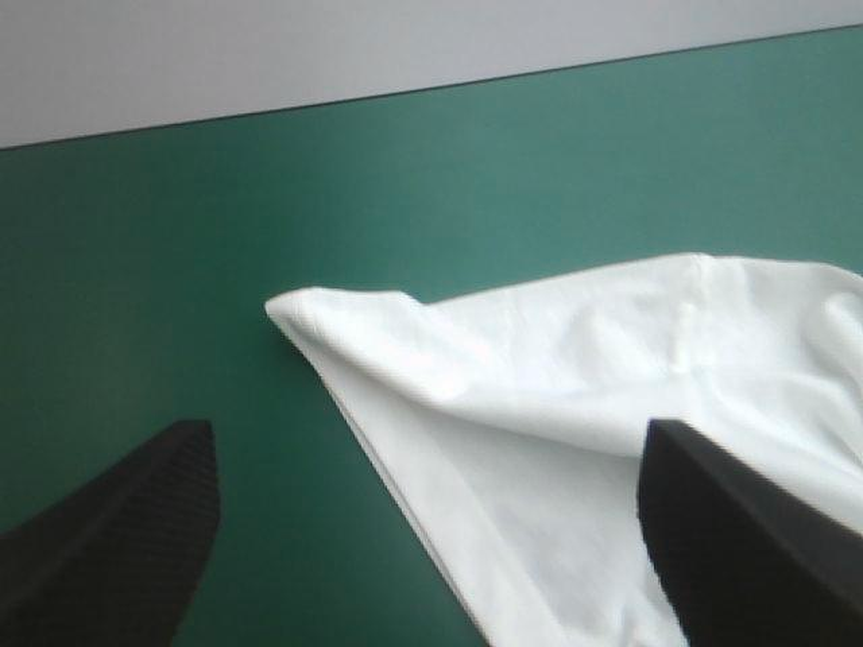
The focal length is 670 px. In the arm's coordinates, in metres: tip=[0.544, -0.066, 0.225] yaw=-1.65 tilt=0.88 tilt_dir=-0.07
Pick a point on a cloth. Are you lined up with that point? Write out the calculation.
Cloth: pixel (499, 407)
Spot straight below the gripper: (442, 568)
Gap right in the picture ≈ 0.025 m
Gap up in the picture ≈ 0.058 m
Picture right, in the arm's axes = (cos(yaw), sin(yaw)) = (cos(-1.65), sin(-1.65)) = (-0.079, -0.997)
Picture up, in the arm's axes = (-sin(yaw), cos(yaw)) = (0.997, -0.079)
Move = gap right · picture right + gap up · picture up = 0.025 · (-0.079, -0.997) + 0.058 · (0.997, -0.079) = (0.056, -0.030) m
Target = tip + move = (0.544, -0.066) + (0.056, -0.030) = (0.600, -0.096) m
Distance to move = √(0.056² + (-0.030)²) = 0.064 m
Lined up (within 0.02 m)? 0.064 ≥ 0.02, so no
